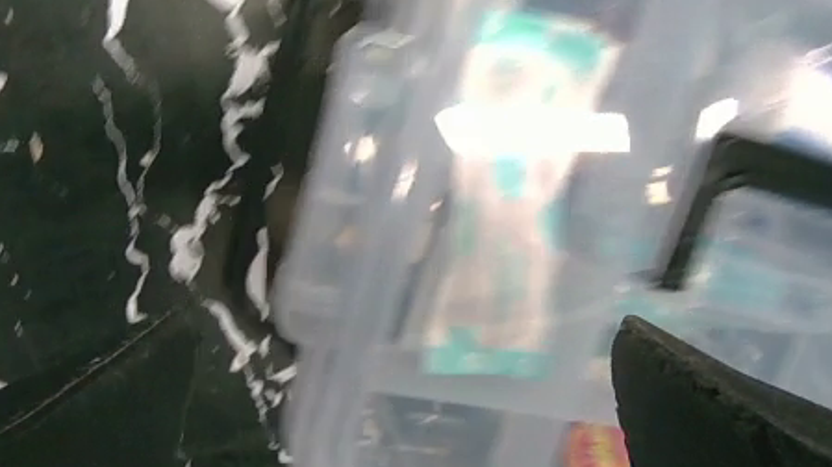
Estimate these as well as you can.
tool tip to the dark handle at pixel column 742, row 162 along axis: 4 cm
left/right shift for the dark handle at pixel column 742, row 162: Right 8 cm
